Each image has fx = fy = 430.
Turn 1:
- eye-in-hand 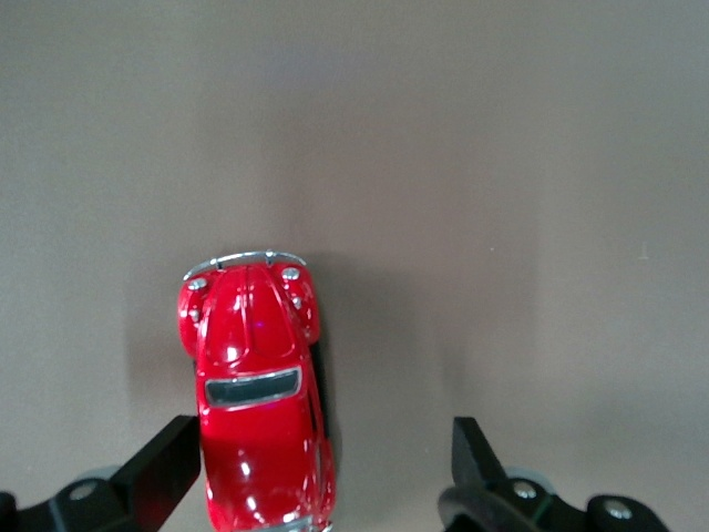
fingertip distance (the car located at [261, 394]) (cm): 4.2
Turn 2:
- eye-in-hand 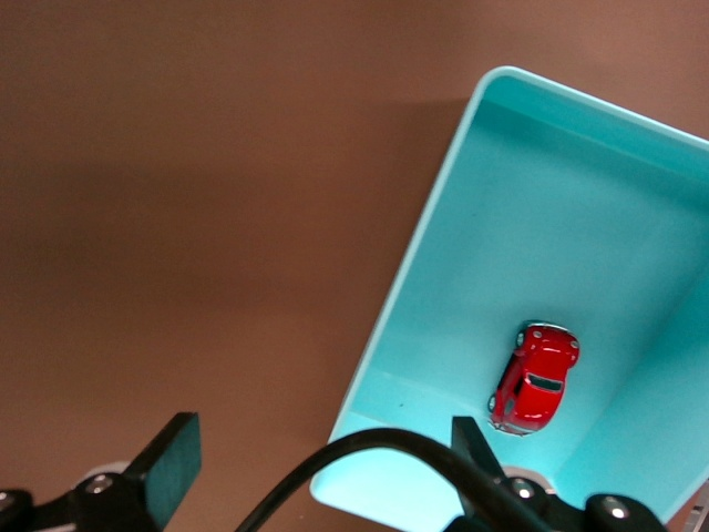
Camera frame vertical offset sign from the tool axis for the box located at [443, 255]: up
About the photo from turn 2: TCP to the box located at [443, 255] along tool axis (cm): 18.4
